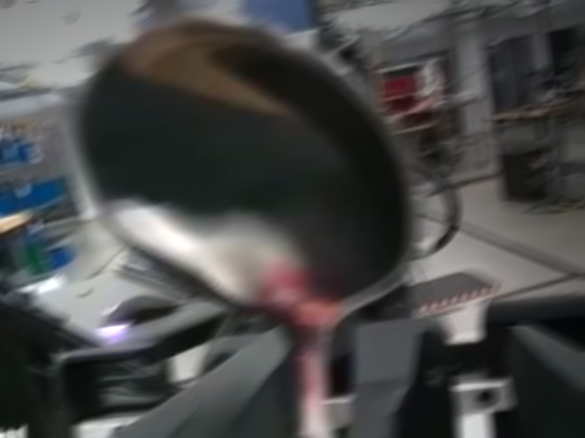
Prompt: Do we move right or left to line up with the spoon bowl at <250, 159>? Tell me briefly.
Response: Left for the spoon bowl at <250, 159>.

